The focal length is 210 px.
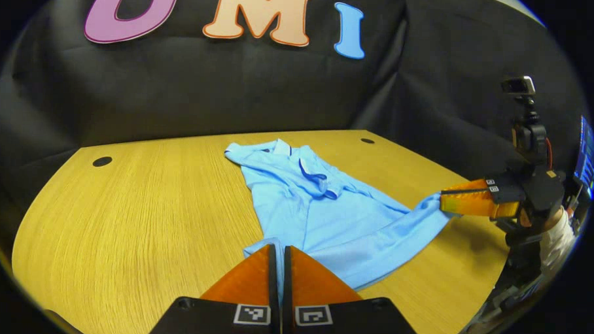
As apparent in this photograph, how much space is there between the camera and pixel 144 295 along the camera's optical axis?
4.92 inches

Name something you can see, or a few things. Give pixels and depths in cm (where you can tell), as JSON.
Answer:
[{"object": "light blue shirt", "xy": [322, 213], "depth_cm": 29.8}, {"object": "pale sleeve", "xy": [551, 239]}, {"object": "wooden table", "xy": [126, 219], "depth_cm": 21.5}]

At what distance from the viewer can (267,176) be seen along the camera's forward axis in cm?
35.9

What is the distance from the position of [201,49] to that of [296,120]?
1.331ft

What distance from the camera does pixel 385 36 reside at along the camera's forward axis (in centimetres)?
67.2

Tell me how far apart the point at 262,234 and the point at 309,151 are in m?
0.278

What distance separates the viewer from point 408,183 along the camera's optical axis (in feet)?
1.420

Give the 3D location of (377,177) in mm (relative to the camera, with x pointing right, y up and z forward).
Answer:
(183, -27, 447)

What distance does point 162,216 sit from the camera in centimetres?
24.0

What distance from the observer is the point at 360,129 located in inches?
35.26

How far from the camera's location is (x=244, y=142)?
0.559 m

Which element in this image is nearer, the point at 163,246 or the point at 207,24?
the point at 163,246

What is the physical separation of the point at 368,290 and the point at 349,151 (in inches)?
18.00

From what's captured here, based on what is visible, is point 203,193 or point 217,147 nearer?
point 203,193

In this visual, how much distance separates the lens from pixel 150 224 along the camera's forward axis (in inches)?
8.65

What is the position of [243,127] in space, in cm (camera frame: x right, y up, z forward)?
(-16.7, 13.9, 62.4)

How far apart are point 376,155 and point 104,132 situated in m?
0.807
